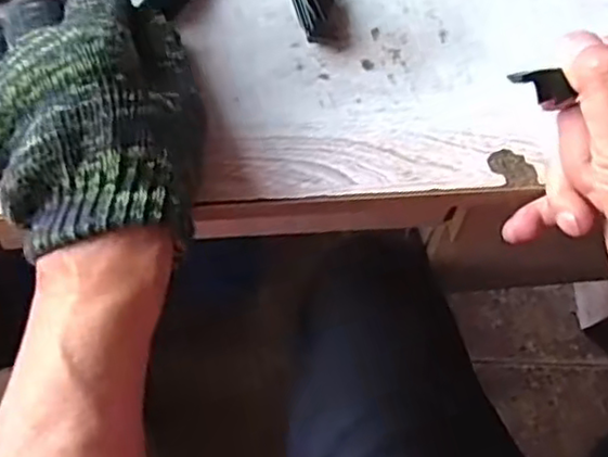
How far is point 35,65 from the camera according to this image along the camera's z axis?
323 millimetres

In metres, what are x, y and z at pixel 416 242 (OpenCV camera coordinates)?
(0.104, 0.013, 0.651)

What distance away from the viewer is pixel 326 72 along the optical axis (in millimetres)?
392

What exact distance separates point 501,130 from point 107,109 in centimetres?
20.1

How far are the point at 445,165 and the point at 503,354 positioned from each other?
2.593 feet

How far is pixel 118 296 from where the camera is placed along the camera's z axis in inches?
12.43

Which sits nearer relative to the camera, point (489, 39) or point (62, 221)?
point (62, 221)

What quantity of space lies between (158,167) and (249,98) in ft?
0.284

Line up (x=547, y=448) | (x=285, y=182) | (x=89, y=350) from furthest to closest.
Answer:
1. (x=547, y=448)
2. (x=285, y=182)
3. (x=89, y=350)

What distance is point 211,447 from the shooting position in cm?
119.1

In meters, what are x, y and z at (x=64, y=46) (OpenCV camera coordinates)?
(-0.105, -0.080, 0.322)

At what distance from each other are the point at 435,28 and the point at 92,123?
0.195 meters

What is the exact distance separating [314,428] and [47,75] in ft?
1.113

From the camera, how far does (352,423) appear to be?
1.772 feet

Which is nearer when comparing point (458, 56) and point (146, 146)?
point (146, 146)

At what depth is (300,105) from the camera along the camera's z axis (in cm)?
38.7

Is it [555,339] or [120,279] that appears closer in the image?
[120,279]

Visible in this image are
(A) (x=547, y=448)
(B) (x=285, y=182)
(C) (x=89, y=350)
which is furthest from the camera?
(A) (x=547, y=448)

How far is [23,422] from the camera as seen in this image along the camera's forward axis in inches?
12.42

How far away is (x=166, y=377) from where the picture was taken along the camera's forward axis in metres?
1.186

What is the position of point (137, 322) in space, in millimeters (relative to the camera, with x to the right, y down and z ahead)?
(-72, 41, 322)

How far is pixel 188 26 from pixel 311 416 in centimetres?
31.1

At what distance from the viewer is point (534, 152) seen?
37.3 centimetres
